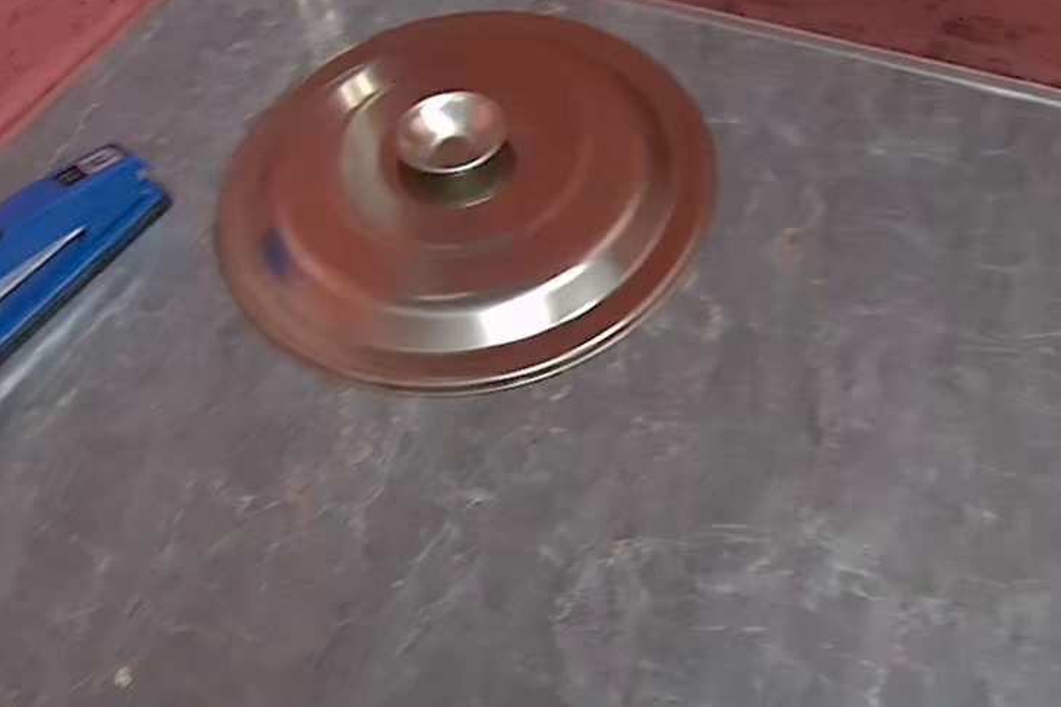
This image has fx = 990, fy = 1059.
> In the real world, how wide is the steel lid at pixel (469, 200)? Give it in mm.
Somewhere near 261 mm.
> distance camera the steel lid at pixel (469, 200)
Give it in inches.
19.6 in, roughly.
